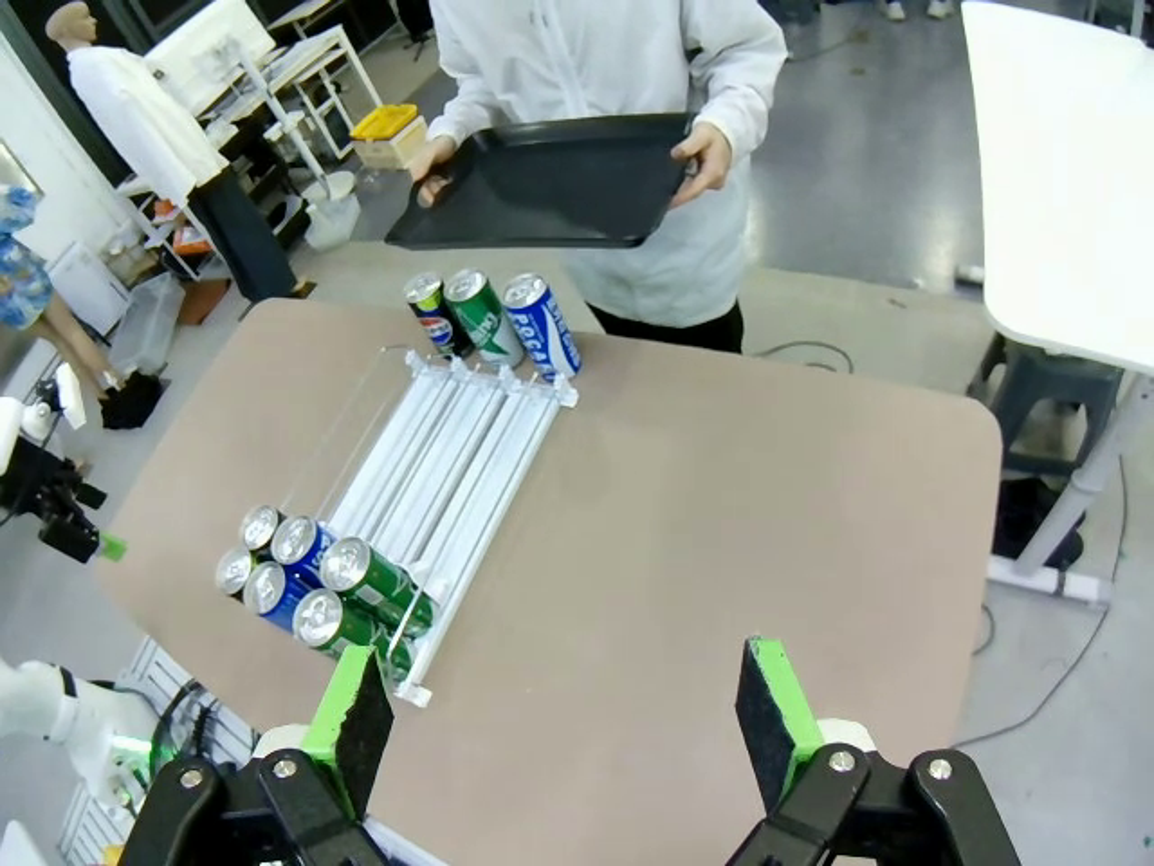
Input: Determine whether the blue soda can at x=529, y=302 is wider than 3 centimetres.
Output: Yes.
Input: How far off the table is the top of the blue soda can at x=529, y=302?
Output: 13.1 centimetres.
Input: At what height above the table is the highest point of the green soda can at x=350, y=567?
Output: 14.6 centimetres.
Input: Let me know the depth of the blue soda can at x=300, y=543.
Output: 55.8 centimetres.
